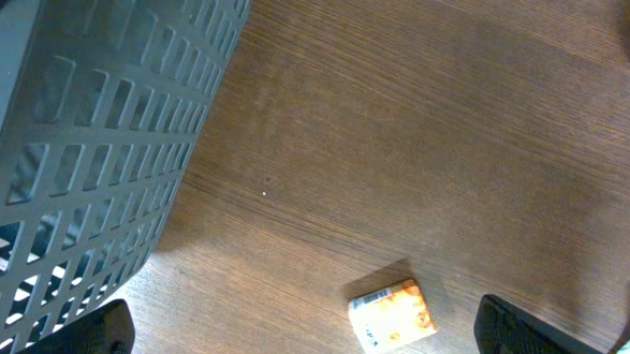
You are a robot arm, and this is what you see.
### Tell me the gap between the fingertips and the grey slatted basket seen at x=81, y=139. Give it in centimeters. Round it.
14 centimeters

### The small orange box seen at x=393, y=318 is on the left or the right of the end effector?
Right

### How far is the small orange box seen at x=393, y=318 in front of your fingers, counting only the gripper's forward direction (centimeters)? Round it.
19 centimeters

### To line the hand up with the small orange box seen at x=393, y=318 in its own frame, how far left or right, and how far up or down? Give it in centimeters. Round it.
9 centimeters right, 19 centimeters down

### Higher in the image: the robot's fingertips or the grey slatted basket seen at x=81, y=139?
The grey slatted basket seen at x=81, y=139

